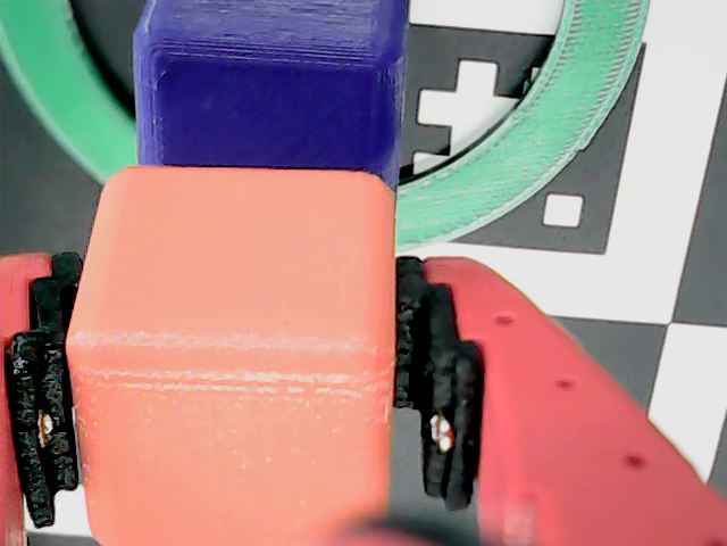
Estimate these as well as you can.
### What's the camera depth reading for the surface at (x=442, y=96) in inches? Reply in plain English.
It's 3.6 inches away.

### Find the depth of the surface at (x=612, y=185). (Unit: inches) Reply in plain English.
The depth is 3.8 inches.

### Can you see the green circle?
yes

